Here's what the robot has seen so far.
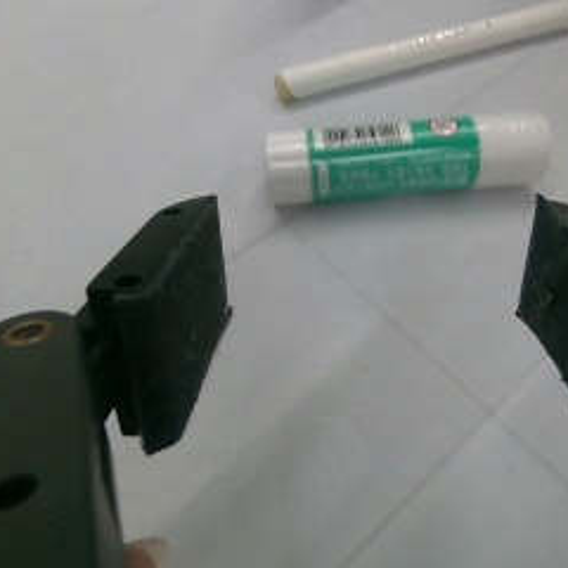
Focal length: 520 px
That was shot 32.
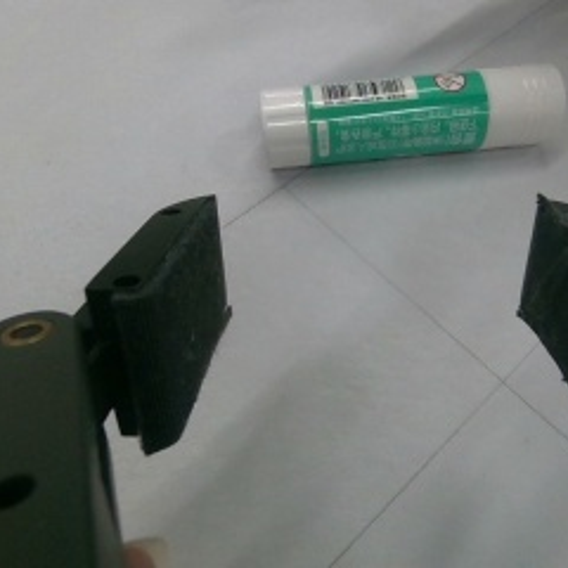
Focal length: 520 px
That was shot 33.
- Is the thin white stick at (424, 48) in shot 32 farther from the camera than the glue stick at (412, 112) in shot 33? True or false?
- true
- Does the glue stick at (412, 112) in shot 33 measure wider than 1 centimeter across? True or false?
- true
